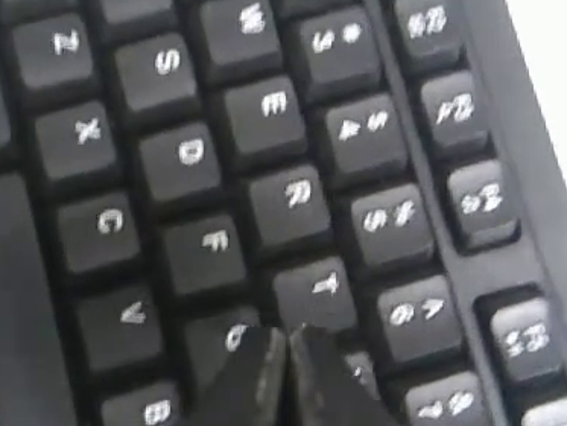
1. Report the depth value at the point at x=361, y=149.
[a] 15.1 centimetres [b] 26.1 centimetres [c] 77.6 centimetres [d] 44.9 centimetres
[a]
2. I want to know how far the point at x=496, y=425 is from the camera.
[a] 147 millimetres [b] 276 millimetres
[a]
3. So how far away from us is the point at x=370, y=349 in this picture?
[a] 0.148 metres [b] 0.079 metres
[a]
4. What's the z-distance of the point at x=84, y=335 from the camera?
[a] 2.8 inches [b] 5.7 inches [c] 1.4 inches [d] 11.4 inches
[b]
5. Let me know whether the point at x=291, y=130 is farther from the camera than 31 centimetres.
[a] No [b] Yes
[a]
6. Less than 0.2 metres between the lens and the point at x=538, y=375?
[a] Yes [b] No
[a]
